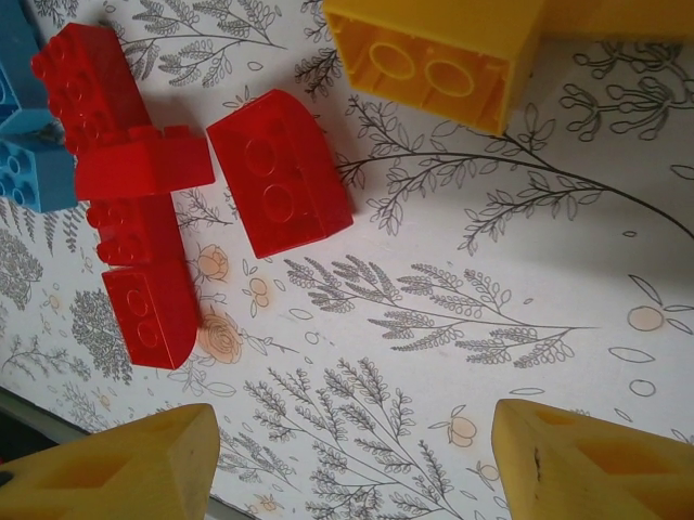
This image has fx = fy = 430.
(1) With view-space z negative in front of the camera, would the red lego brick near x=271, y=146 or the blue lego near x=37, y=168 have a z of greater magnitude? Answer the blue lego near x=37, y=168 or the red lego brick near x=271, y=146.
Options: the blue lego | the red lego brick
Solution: the blue lego
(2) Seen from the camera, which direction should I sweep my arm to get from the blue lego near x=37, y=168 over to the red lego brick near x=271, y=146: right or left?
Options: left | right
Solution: right
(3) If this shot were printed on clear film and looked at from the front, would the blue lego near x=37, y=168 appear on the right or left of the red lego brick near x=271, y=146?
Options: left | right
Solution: left
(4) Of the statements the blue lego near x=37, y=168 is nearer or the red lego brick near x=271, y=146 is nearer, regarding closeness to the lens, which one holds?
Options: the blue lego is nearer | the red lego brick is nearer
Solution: the red lego brick is nearer
